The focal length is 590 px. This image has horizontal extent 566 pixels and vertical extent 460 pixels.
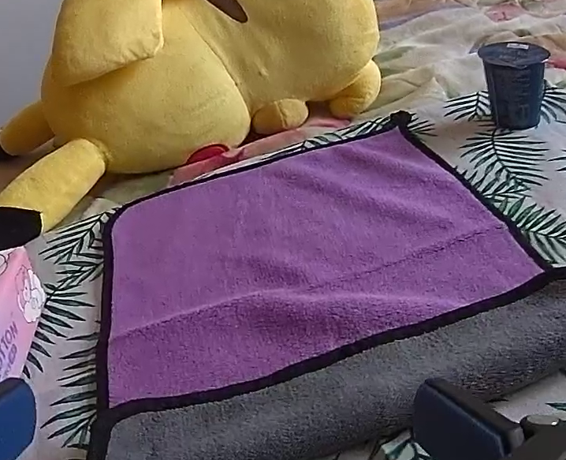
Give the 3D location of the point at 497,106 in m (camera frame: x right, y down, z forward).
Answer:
(0.201, -0.115, 0.516)

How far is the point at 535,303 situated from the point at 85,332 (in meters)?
0.296

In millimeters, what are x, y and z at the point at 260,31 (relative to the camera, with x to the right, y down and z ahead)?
(-21, -213, 608)

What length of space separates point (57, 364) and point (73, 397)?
0.040 metres

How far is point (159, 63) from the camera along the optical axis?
572 mm

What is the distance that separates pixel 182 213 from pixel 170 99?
15.0 cm

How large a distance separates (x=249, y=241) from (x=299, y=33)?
0.929 feet

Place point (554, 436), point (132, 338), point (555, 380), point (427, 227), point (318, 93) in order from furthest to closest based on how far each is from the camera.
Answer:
point (318, 93) > point (427, 227) > point (132, 338) > point (555, 380) > point (554, 436)

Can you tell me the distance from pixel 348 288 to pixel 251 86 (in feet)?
1.067

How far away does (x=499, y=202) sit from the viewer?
0.425 meters

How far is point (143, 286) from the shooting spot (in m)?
0.417

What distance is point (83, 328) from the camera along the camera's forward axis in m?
0.397

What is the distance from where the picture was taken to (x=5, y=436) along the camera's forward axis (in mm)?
116

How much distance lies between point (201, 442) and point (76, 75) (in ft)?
1.288

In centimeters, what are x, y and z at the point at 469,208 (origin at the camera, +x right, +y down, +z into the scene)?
(13.7, -1.6, 41.7)

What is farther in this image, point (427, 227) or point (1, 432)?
point (427, 227)

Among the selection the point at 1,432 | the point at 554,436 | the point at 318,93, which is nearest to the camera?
the point at 554,436

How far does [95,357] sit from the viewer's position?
1.208ft

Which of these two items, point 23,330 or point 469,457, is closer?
point 469,457

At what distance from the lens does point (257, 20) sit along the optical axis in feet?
1.988

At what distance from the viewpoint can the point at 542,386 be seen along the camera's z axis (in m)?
0.280

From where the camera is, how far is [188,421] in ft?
0.958

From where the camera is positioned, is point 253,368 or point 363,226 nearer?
point 253,368
